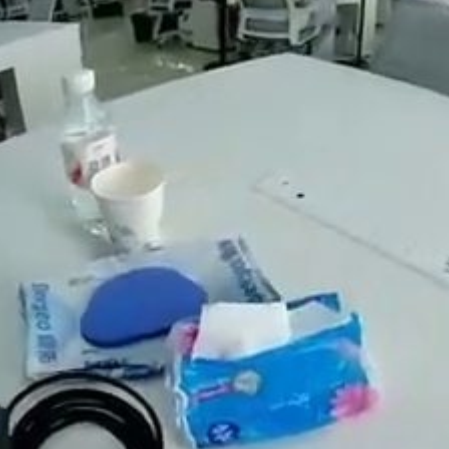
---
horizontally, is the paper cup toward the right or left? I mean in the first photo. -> Left
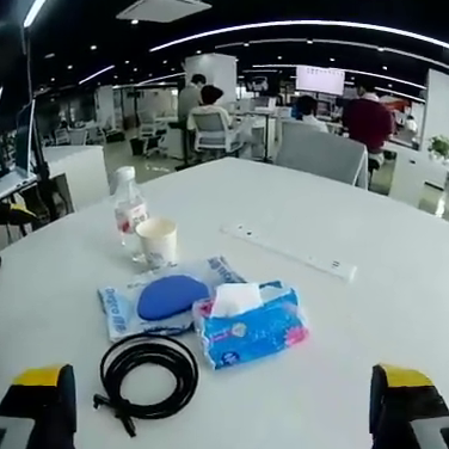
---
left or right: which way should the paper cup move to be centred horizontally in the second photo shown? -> Right
